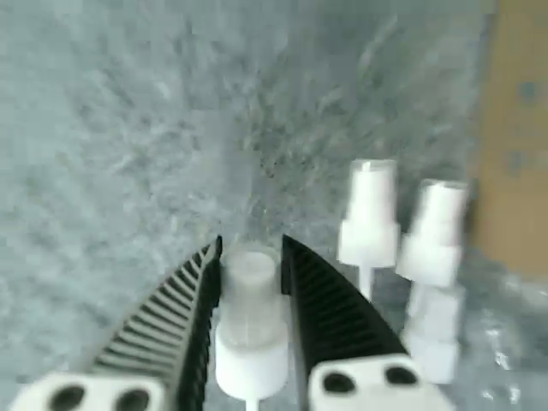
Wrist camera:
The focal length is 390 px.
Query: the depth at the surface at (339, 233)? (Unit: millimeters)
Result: 165 millimeters.
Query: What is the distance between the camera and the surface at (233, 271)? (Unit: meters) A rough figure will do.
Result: 0.12 meters.
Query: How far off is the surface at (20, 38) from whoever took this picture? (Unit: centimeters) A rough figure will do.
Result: 15 centimeters.
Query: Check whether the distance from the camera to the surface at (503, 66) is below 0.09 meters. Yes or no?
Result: No.
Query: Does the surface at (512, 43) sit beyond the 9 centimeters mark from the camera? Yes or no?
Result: Yes.
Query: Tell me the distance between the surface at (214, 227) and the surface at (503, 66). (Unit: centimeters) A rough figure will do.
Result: 12 centimeters.
